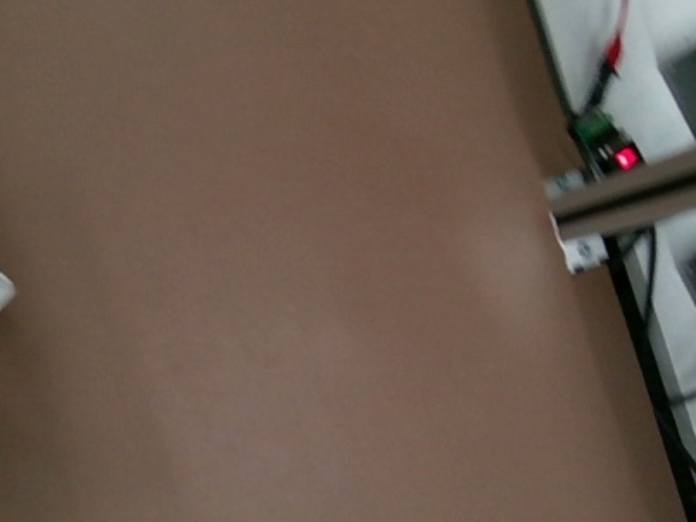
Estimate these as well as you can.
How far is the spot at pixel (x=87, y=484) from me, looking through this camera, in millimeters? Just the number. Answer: 436
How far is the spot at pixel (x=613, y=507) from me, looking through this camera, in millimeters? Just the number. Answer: 557
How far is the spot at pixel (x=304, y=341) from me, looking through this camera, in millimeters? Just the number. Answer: 495
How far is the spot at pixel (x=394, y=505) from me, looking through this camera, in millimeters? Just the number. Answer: 500
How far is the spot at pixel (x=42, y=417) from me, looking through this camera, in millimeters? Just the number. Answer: 432
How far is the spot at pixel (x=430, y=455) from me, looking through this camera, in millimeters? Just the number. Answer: 514
